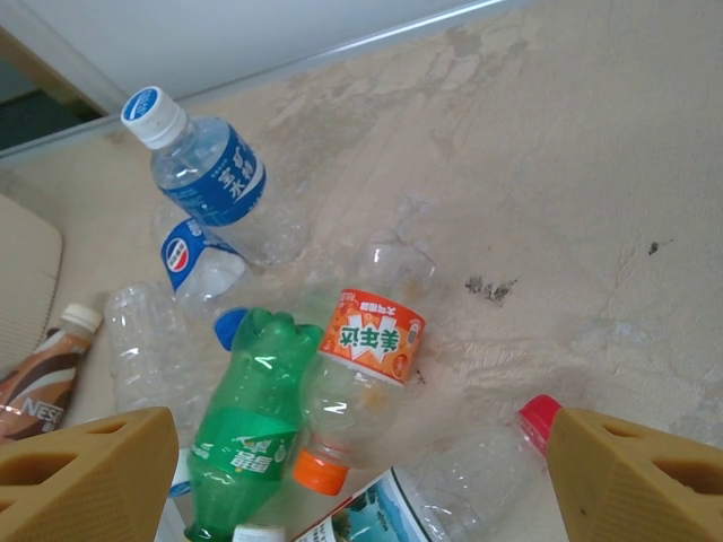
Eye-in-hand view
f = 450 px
To centre the green bottle at column 249, row 418 in the frame, would a right or left pan of the camera help?
Left
If the gripper is at the image centre, which way, left or right, must it move in the image to reach the green bottle at column 249, row 418?
Left
